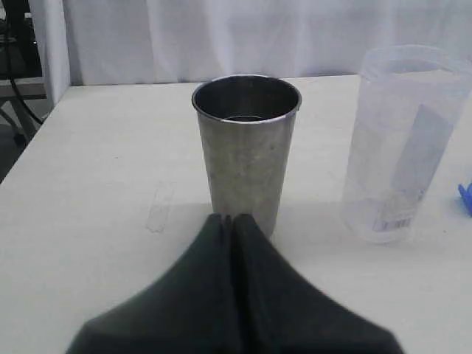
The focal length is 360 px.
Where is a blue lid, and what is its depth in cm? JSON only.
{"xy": [466, 198], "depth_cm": 39.6}
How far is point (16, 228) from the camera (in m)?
0.372
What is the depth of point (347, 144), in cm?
49.5
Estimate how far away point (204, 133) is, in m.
0.284
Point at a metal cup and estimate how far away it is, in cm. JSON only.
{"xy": [247, 147], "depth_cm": 27.3}
